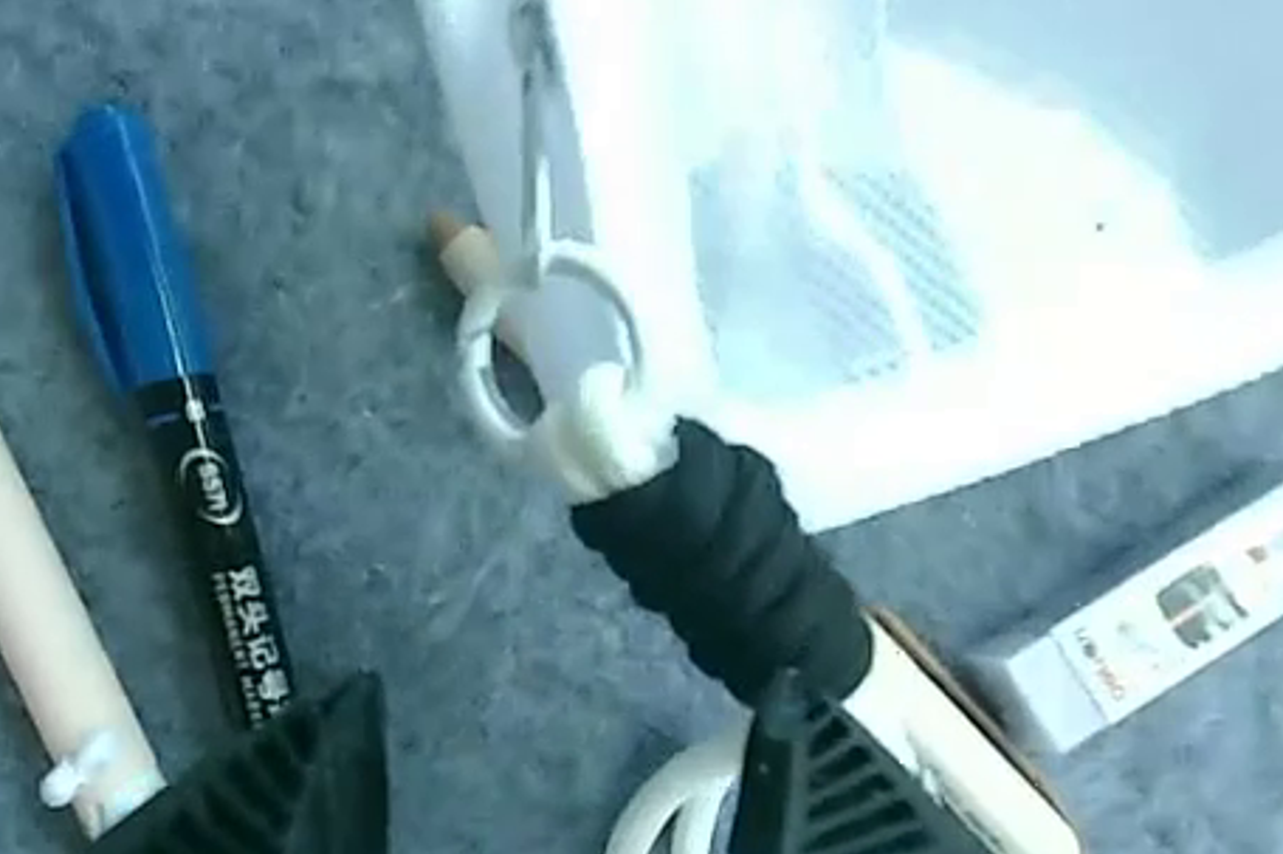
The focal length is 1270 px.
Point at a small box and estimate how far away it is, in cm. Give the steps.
Location: (1267, 548)
Endpoints: (1153, 551), (1219, 656)
Span in pixels = √((1219 - 1153)² + (656 - 551)²) = 124 px
Actual span ≈ 1.7 cm
Depth = focal length × actual span / span in pixels = 1270 × 1.7 / 124 = 17.4 cm
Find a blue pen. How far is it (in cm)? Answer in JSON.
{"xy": [125, 243], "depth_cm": 17.4}
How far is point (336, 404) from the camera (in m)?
0.184
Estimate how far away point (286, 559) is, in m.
0.182
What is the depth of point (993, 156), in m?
0.192
